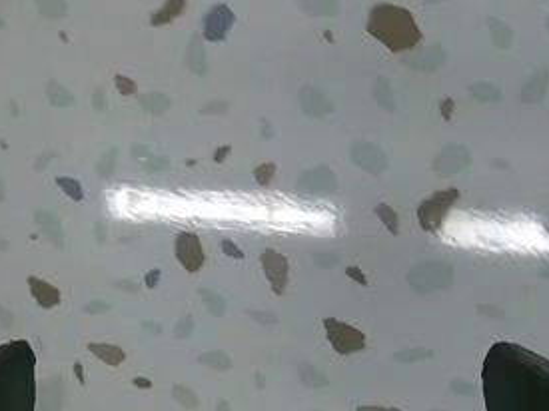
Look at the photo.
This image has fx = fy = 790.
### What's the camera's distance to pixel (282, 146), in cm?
32 cm.

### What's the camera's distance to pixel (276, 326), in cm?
34 cm.

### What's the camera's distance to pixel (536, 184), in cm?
29 cm.

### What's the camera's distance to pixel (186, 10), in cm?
32 cm.

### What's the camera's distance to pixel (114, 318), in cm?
37 cm.

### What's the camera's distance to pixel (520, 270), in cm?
30 cm.

